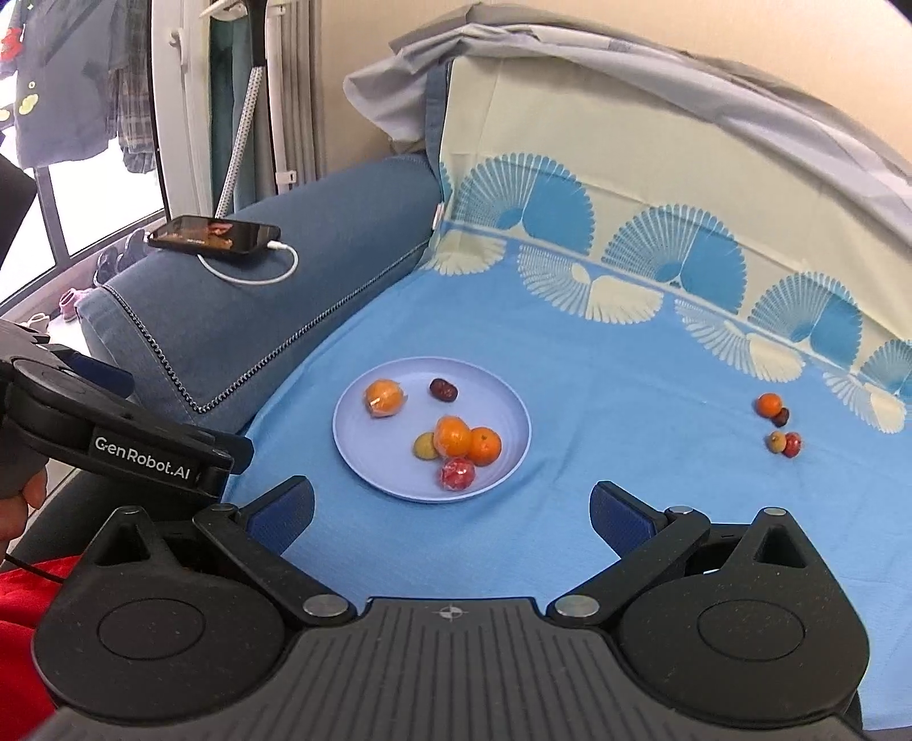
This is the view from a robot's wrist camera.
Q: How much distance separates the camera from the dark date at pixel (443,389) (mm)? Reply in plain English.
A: The dark date at pixel (443,389) appears at a camera distance of 471 mm.
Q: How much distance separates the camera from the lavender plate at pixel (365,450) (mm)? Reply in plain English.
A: The lavender plate at pixel (365,450) appears at a camera distance of 415 mm.
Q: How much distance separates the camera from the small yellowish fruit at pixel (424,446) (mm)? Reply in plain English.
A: The small yellowish fruit at pixel (424,446) appears at a camera distance of 405 mm.
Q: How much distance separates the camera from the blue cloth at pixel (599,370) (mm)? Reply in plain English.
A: The blue cloth at pixel (599,370) appears at a camera distance of 547 mm.
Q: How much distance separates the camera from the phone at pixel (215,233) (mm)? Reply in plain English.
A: The phone at pixel (215,233) appears at a camera distance of 413 mm.
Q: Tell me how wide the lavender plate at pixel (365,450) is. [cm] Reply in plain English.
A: The real-world width of the lavender plate at pixel (365,450) is close to 20.1 cm.
